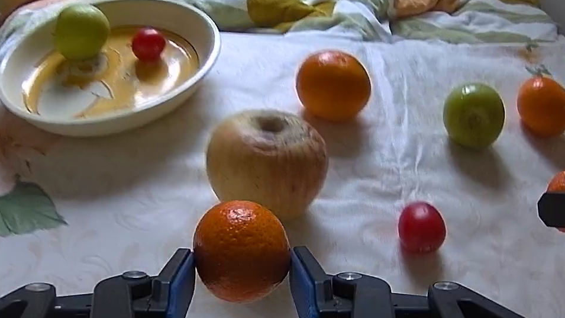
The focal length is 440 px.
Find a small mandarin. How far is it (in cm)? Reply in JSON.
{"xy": [241, 250], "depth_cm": 13.5}
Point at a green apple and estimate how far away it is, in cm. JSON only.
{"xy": [474, 114], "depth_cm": 29.5}
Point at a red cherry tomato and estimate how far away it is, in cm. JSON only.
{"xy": [148, 44], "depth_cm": 36.6}
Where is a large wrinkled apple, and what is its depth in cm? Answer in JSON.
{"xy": [265, 164], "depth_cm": 23.0}
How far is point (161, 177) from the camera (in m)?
0.29
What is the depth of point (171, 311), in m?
0.10
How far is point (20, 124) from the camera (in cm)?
33.0
